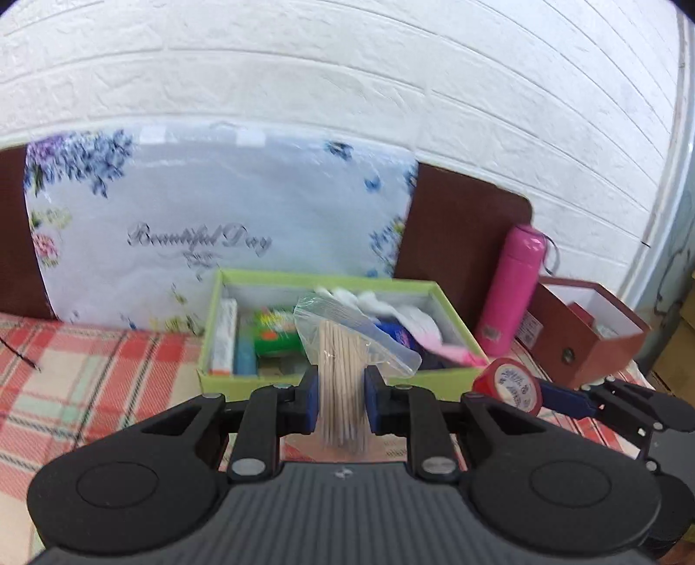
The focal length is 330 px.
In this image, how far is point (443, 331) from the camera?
0.389 metres

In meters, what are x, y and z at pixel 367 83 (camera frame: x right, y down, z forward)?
(0.027, -0.232, 0.301)

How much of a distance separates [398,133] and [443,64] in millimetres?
108

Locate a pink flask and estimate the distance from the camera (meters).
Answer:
(511, 289), 0.409 meters

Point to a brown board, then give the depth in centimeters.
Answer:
(460, 243), 41.2 centimeters

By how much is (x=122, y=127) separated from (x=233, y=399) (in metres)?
0.307

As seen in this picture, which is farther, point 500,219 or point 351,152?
point 500,219

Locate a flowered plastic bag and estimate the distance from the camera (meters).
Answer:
(217, 226), 0.332 meters

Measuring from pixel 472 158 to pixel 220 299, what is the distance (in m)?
0.356

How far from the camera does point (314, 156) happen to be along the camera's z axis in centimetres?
31.5

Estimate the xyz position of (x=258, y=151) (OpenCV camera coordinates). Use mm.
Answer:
(-86, -146, 299)

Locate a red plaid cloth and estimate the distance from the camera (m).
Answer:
(87,369), 0.284 m

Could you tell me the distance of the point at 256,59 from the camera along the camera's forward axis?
263 mm

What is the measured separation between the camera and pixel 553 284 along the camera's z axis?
20.44 inches

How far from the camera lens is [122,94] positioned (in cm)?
24.2

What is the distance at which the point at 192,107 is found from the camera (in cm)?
27.5

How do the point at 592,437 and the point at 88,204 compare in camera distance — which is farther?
the point at 592,437

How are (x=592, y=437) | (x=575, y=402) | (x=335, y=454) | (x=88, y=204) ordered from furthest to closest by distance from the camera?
(x=592, y=437)
(x=88, y=204)
(x=575, y=402)
(x=335, y=454)

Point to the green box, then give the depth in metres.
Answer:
(452, 377), 0.288 metres

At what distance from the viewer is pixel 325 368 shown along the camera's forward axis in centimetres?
15.3

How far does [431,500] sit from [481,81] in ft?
1.425

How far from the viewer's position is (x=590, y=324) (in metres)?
0.516

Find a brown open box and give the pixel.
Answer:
[595,332]
